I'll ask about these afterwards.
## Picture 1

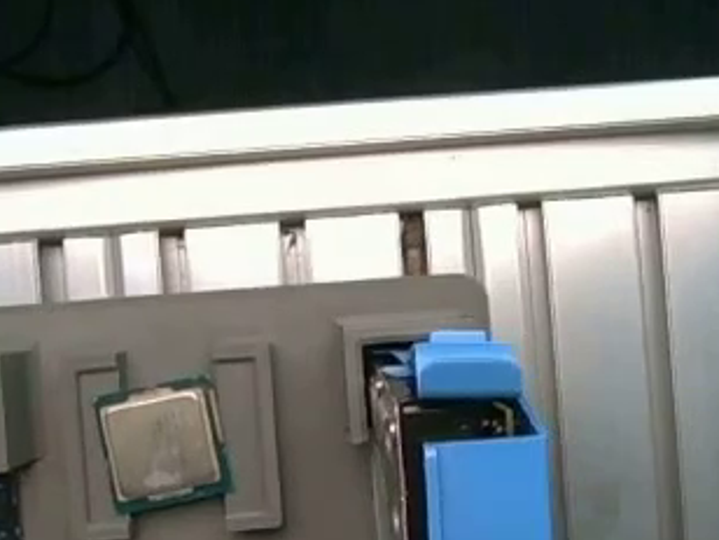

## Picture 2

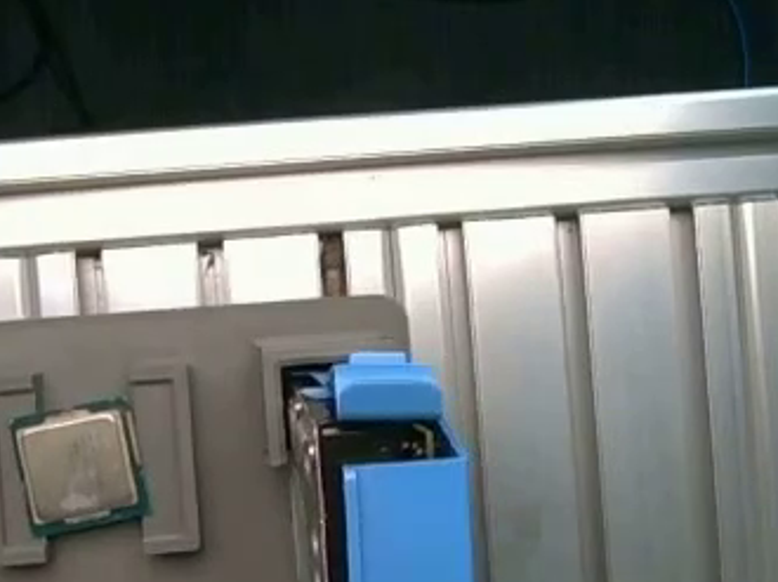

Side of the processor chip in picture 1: left.
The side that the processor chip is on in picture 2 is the left.
